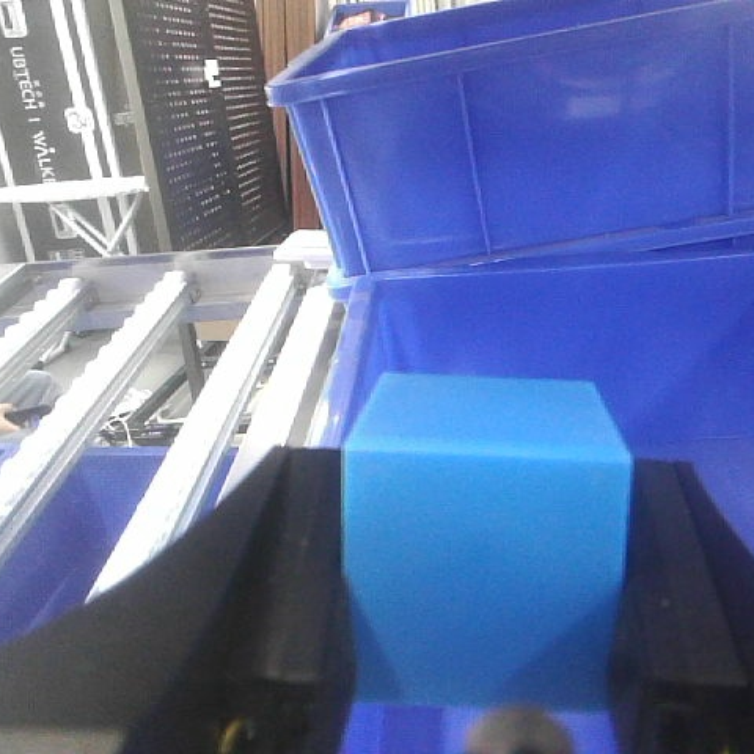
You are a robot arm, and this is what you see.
Q1. how wide is the light blue block, more than 0.57 inches? Return a boolean.
A1. true

Q2. What is the depth value of the light blue block (inches)?
A2. 3.9 inches from the camera.

